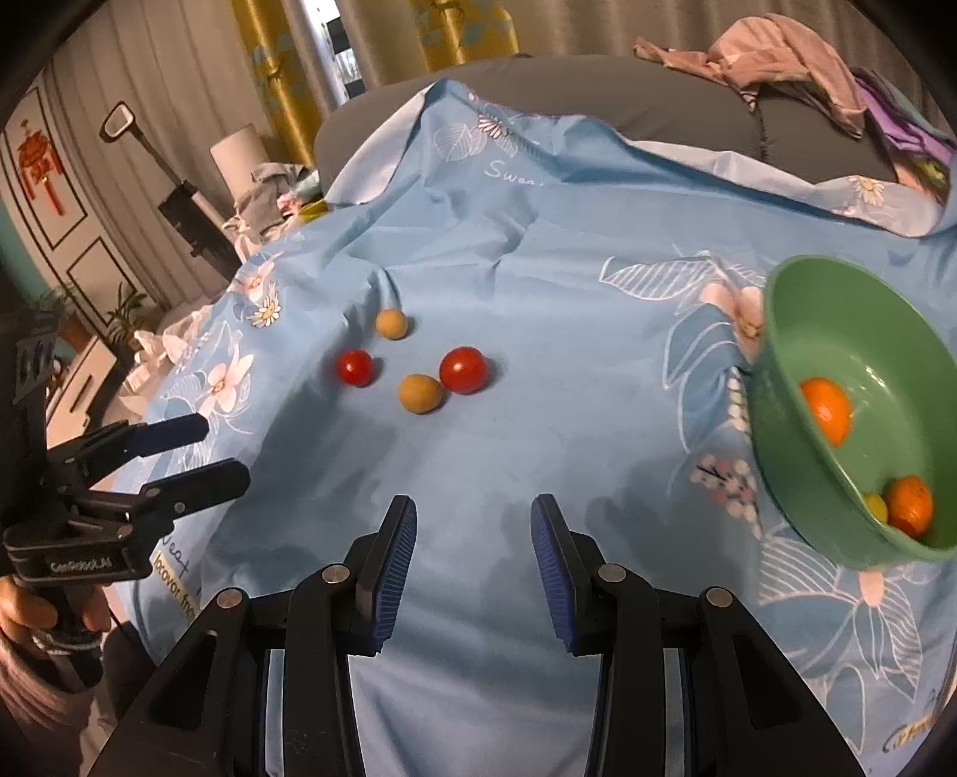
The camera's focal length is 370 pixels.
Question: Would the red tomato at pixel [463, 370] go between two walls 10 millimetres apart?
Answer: no

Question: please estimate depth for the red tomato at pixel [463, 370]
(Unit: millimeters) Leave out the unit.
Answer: 230

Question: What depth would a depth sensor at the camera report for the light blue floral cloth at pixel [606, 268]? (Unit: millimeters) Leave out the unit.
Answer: 254

